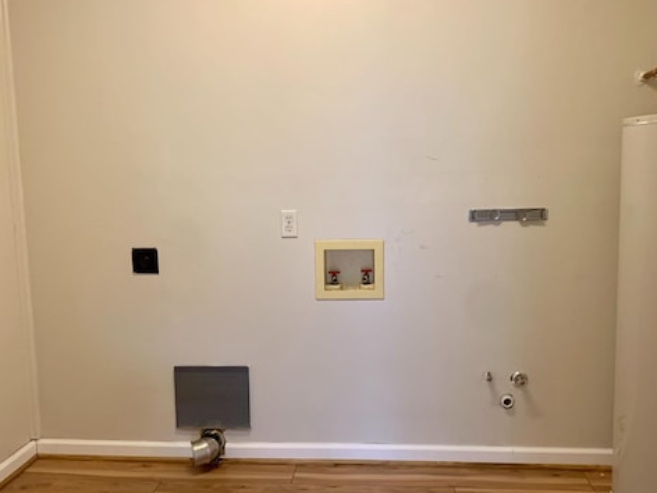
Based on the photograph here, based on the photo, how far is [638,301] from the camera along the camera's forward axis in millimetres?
1884

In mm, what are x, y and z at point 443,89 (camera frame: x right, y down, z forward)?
(481, -655, 2199)

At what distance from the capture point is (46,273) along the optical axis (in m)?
2.44

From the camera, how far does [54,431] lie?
251 centimetres

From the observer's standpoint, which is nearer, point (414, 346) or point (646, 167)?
point (646, 167)

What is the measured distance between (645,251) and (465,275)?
0.68 meters

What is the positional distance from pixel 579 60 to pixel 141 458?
8.53ft

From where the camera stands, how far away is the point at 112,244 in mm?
2395

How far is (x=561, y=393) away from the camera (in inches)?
89.5

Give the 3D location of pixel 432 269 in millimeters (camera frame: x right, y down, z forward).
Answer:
(451, 100, 2280)

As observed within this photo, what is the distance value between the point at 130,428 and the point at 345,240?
134 cm

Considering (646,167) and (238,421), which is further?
(238,421)

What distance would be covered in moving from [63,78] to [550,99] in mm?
2095

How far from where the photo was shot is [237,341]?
2389 mm

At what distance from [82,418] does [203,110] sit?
5.05ft

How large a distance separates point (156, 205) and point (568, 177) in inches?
70.0

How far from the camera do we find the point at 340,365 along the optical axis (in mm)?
2358

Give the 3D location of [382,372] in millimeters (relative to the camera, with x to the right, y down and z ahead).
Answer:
(239, 562, 2341)

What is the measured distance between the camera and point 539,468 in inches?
90.6

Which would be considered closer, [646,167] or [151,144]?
[646,167]

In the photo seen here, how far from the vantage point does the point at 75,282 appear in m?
2.43
